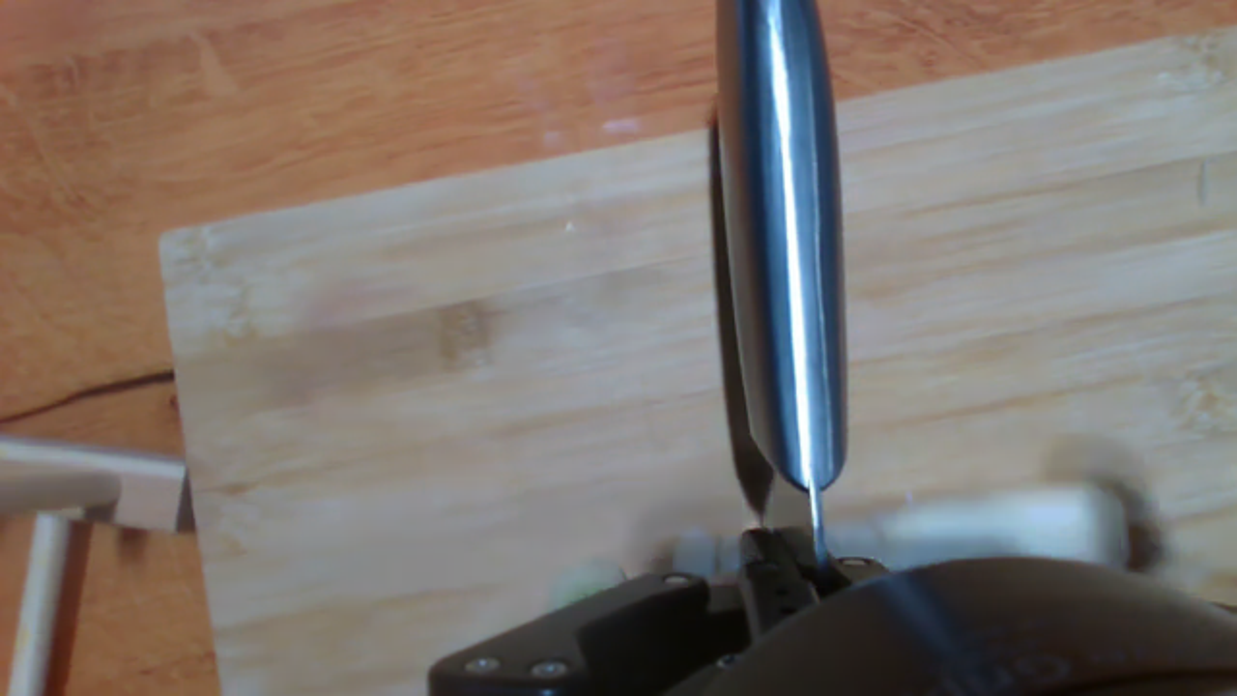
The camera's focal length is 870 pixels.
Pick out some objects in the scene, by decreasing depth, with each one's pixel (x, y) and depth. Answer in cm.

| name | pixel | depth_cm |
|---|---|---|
| white cylindrical object | [49, 544] | 24.9 |
| wooden cutting board | [406, 412] | 24.6 |
| white cylindrical object | [1075, 521] | 24.0 |
| white cylindrical object | [24, 488] | 21.2 |

